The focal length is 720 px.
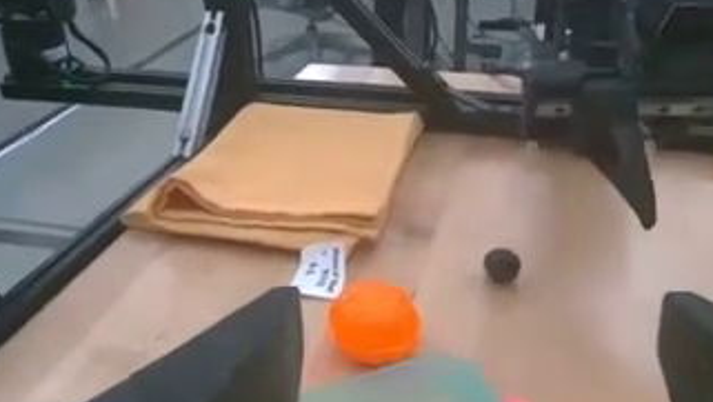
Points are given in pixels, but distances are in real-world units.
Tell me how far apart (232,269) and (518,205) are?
0.23 metres

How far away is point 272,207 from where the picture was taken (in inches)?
20.78

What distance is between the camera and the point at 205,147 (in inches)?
24.84

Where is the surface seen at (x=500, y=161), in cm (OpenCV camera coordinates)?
(13.2, -3.6, 64.4)

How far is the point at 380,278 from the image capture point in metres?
0.49

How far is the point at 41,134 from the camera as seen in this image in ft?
9.29

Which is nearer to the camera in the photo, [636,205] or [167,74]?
[636,205]

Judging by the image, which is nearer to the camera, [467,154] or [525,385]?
[525,385]

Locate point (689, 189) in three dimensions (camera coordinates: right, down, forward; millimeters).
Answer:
(280, -10, 581)

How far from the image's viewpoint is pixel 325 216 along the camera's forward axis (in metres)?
0.52

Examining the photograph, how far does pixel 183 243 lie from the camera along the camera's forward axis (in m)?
0.54

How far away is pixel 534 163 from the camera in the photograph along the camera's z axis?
63.7cm

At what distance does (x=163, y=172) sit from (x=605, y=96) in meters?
0.40

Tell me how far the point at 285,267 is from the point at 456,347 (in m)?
0.14

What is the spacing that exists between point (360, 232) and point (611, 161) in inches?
7.09

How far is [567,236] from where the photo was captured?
1.719 feet

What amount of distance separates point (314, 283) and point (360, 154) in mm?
164

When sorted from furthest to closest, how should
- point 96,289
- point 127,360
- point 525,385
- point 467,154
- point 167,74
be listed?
point 167,74, point 467,154, point 96,289, point 127,360, point 525,385

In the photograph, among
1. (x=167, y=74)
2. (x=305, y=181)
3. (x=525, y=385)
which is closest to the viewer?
(x=525, y=385)

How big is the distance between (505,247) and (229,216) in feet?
0.66

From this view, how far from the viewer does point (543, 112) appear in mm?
418

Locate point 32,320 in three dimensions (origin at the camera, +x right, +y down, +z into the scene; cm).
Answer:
(-20.1, 7.5, 46.0)

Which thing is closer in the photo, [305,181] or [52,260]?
[52,260]
